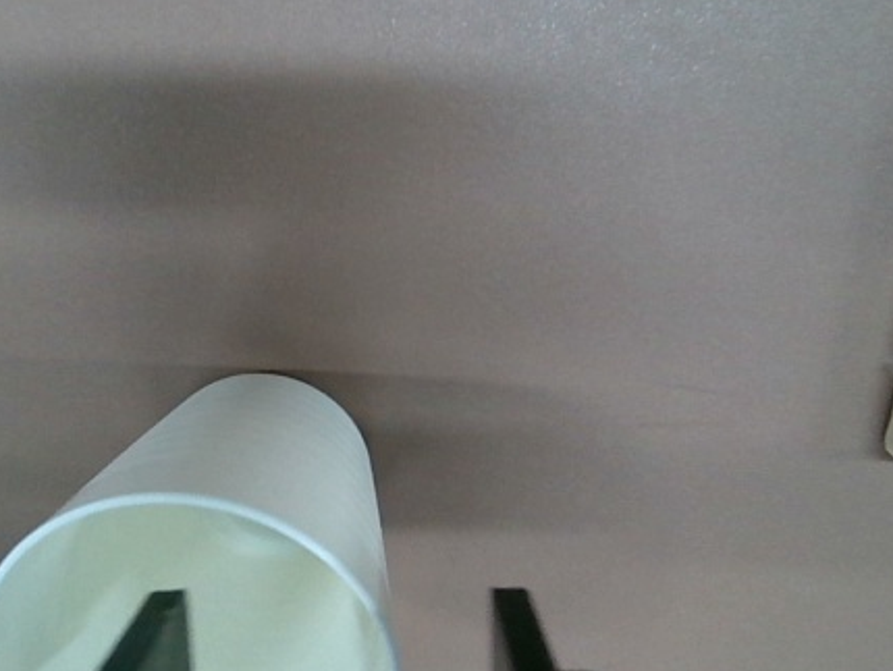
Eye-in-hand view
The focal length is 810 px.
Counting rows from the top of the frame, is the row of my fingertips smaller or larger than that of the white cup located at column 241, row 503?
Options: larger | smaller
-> larger
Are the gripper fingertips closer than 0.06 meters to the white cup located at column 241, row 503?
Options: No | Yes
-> Yes
